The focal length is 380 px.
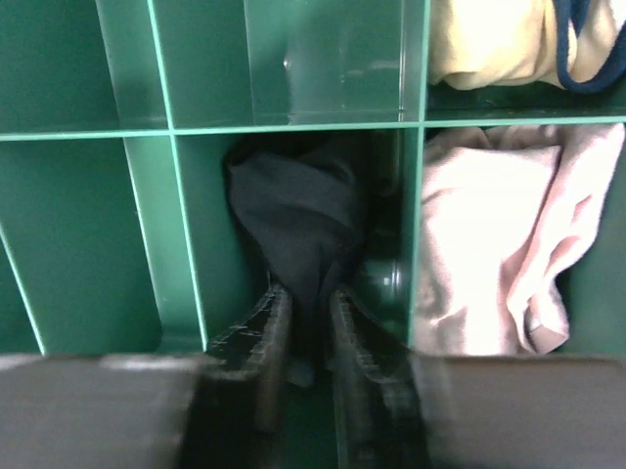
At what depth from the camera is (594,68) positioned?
0.104 meters

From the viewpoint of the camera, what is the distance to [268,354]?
0.079 m

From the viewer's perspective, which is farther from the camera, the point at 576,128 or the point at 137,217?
the point at 137,217

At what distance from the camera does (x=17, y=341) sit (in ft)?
0.563

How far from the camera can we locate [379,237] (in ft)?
0.463

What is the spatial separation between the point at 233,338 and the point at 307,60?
0.105 meters

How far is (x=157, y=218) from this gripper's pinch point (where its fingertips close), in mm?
79

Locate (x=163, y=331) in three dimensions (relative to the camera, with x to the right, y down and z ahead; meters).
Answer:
(-0.077, 0.047, 0.192)

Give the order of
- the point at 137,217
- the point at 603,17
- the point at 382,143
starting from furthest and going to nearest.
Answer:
the point at 137,217, the point at 382,143, the point at 603,17

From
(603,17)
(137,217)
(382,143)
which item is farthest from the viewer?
(137,217)

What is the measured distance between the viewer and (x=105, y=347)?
15.2 cm

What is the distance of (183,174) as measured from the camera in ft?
0.320

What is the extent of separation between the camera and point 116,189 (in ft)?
0.515

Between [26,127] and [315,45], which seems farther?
[315,45]

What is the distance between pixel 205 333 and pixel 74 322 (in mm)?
59

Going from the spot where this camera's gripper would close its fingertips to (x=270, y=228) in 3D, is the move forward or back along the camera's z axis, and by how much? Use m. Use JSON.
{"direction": "back", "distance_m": 0.029}

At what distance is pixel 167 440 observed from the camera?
3.1cm

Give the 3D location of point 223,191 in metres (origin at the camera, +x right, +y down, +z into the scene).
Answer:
(-0.029, -0.015, 0.120)

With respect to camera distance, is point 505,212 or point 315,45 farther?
point 315,45

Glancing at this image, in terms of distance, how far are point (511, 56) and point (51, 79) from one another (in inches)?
5.60

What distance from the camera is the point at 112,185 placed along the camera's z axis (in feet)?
0.508

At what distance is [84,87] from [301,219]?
0.314 ft

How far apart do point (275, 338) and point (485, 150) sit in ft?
0.254

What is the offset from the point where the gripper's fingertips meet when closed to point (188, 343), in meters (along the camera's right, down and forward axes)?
(-0.061, 0.032, 0.036)

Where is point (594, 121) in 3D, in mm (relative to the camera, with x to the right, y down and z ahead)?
(59, -25, 81)

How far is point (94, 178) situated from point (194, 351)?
8.9cm

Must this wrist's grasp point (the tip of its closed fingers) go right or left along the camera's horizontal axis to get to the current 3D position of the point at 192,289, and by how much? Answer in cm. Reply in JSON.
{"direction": "left", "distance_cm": 5.8}
